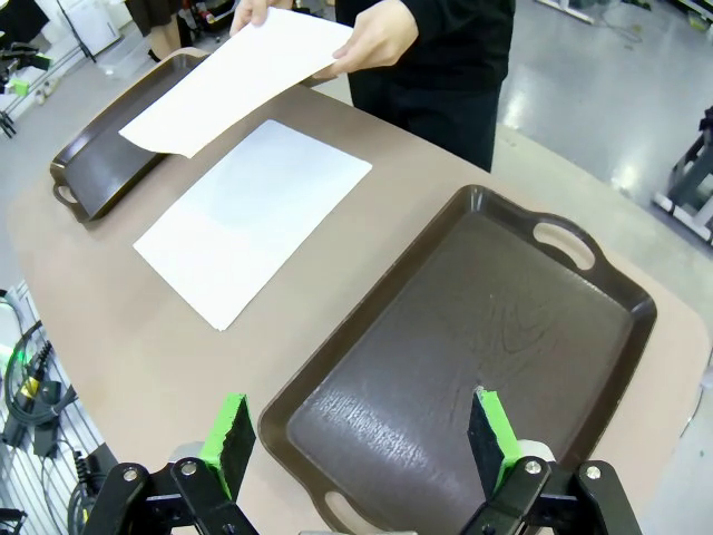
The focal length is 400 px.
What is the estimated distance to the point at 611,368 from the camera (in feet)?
1.22

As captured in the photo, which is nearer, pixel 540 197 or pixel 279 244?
pixel 279 244

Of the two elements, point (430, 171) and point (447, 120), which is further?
point (447, 120)

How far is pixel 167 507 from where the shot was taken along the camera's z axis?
0.08m

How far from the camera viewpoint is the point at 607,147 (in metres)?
1.59

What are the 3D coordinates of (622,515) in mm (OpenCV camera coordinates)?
(61, 54, 67)

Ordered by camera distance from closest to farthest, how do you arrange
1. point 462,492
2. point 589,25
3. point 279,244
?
1. point 462,492
2. point 279,244
3. point 589,25

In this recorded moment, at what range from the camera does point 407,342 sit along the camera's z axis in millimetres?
419

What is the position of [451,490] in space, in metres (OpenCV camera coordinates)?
(0.089, 0.202, 0.343)

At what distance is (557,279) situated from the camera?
0.43 metres

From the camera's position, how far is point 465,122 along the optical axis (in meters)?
0.74

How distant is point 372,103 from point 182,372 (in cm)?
64.6

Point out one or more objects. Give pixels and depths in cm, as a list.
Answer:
- table (134,347): 46.0 cm

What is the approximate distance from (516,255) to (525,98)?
1.72 metres

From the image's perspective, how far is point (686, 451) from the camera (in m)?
0.99

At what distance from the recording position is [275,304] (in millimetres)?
464

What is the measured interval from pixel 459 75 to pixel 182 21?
262.2 centimetres

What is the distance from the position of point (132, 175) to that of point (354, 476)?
1.812ft
